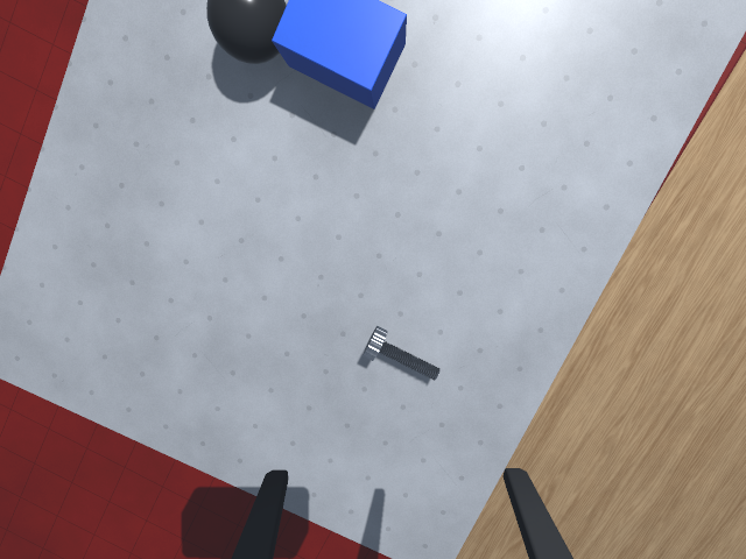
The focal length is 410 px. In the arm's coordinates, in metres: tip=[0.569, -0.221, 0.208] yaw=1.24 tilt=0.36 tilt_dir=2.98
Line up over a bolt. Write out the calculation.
Bolt: pixel (396, 354)
Where the gripper would land: (396, 341)
Gap right in the picture ~ 0.000 m
Gap up in the picture ~ -0.004 m
Picture right, in the arm's axes = (cos(yaw), sin(yaw)) = (cos(1.24), sin(1.24)) = (0.325, 0.946)
Picture up, in the arm's axes = (-sin(yaw), cos(yaw)) = (-0.946, 0.325)
Move = gap right * picture right + gap up * picture up = 0.000 * (0.325, 0.946) + (-0.004) * (-0.946, 0.325) = (0.004, -0.001) m
Target = tip + move = (0.569, -0.221) + (0.004, -0.001) = (0.573, -0.222) m
Distance to move = sqrt(0.004**2 + (-0.001)**2) = 0.004 m
Lined up already (within 0.02 m)? 0.004 < 0.02, so yes
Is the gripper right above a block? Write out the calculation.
Block: pixel (343, 43)
Where the gripper would land: (396, 341)
Gap right in the picture ~ -0.026 m
Gap up in the picture ~ 0.153 m
Picture right, in the arm's axes = (cos(yaw), sin(yaw)) = (cos(1.24), sin(1.24)) = (0.325, 0.946)
Picture up, in the arm's axes = (-sin(yaw), cos(yaw)) = (-0.946, 0.325)
Move = gap right * picture right + gap up * picture up = -0.026 * (0.325, 0.946) + 0.153 * (-0.946, 0.325) = (-0.153, 0.025) m
Target = tip + move = (0.569, -0.221) + (-0.153, 0.025) = (0.416, -0.196) m
Distance to move = sqrt((-0.153)**2 + 0.025**2) = 0.155 m
Lined up (within 0.02 m)? 0.155 >= 0.02, so no
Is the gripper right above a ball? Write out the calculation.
Ball: pixel (246, 27)
Where the gripper would land: (396, 341)
Gap right in the picture ~ -0.071 m
Gap up in the picture ~ 0.160 m
Picture right, in the arm's axes = (cos(yaw), sin(yaw)) = (cos(1.24), sin(1.24)) = (0.325, 0.946)
Picture up, in the arm's axes = (-sin(yaw), cos(yaw)) = (-0.946, 0.325)
Move = gap right * picture right + gap up * picture up = -0.071 * (0.325, 0.946) + 0.160 * (-0.946, 0.325) = (-0.174, -0.015) m
Target = tip + move = (0.569, -0.221) + (-0.174, -0.015) = (0.395, -0.236) m
Distance to move = sqrt((-0.174)**2 + (-0.015)**2) = 0.175 m
Lined up (within 0.02 m)? 0.175 >= 0.02, so no
